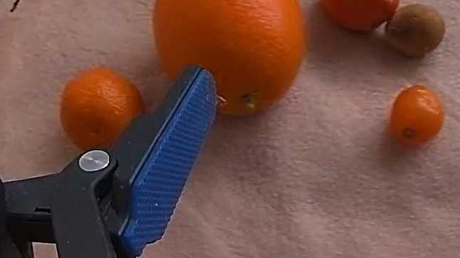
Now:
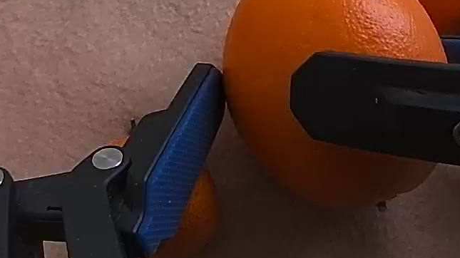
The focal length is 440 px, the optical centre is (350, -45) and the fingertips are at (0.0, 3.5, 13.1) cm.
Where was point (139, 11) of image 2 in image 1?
[119, 7]
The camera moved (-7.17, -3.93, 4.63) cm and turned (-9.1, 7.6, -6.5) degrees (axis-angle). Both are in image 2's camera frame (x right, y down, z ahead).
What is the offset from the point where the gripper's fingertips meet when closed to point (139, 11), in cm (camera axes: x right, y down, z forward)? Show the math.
In image 1: (119, 7)
Lens distortion: noticeable, but triangulation still works here
Without the rotation = (119, 7) rotated by (9.1, -7.6, 6.5) degrees = (38, -94)
Parallax in y = -94 − 11 = -105 px
Pixels from centre = -94 − (-45) = -49 px
Depth = (focal length × move down − pixels from centre × move ahead) ÷ parallax = (440 × (-3.93) − (-49) × 4.63) ÷ (-105) = (-1729.2 − (-226.87)) ÷ (-105) = -1502.33 ÷ (-105) = 14.3 cm
Right of the camera ≈ -7.5 cm
Down from the camera ≈ 2.0 cm
From the fingertips = (right, down, depth) − fingertips = (-7.5, 2.0, 14.3) − (0.0, 3.5, 13.1) = (-7.5, -1.5, 1.2) cm
Between the fingers? no
